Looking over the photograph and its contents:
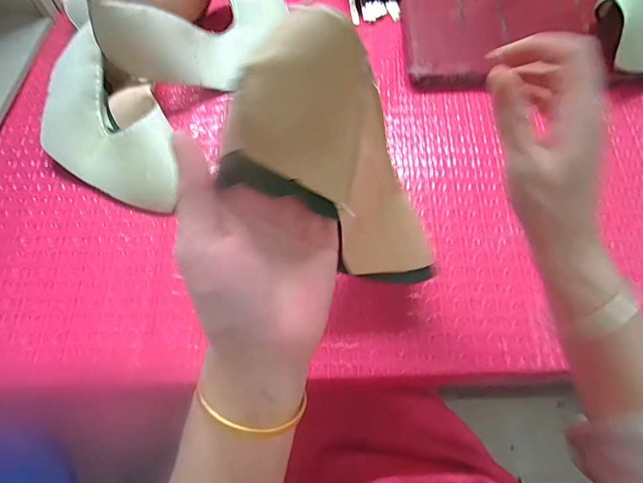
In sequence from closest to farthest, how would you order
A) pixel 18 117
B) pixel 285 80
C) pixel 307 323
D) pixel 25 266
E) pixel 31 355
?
pixel 285 80
pixel 307 323
pixel 31 355
pixel 25 266
pixel 18 117

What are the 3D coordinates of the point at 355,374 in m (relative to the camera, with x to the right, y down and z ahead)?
(0.030, 0.119, 0.345)

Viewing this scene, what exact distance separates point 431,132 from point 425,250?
0.775ft

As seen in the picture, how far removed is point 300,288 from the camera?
0.592 feet

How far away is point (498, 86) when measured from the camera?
21.7 centimetres

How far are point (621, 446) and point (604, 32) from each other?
19.50 inches

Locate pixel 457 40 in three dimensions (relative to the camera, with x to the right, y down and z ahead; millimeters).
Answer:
(169, -249, 500)

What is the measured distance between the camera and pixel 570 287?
24.1cm

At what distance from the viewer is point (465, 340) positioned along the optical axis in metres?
0.356

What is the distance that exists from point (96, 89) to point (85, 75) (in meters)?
0.020

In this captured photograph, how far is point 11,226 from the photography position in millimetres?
401

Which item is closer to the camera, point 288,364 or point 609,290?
point 288,364

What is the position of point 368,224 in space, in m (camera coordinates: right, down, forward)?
(0.030, -0.011, 0.252)

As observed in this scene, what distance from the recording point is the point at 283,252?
0.184 meters

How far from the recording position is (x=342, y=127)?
0.179 m

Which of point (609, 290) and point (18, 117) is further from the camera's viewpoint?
point (18, 117)

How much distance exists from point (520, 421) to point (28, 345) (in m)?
1.072

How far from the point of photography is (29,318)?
1.177ft

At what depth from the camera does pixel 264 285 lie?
16.8 centimetres

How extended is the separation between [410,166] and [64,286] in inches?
15.00

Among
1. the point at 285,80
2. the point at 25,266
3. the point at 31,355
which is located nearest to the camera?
the point at 285,80

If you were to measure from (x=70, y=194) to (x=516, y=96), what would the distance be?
0.427 metres

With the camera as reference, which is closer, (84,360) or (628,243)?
(84,360)
